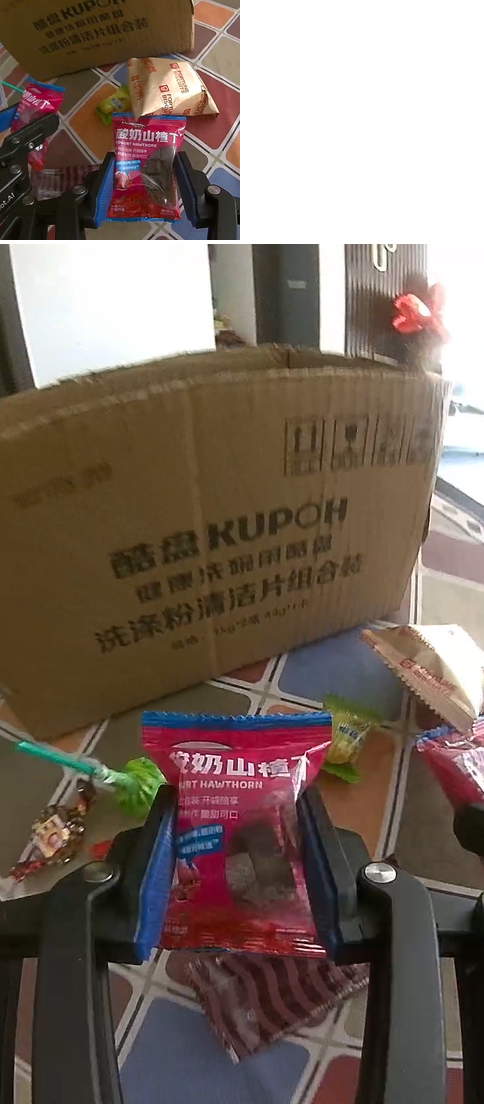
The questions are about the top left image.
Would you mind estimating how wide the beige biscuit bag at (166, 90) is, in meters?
0.060 meters.
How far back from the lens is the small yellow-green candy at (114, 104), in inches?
6.6 inches.
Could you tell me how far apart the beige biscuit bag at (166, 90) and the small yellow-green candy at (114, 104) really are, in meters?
0.061 meters.
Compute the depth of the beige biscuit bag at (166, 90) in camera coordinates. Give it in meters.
0.128 meters.
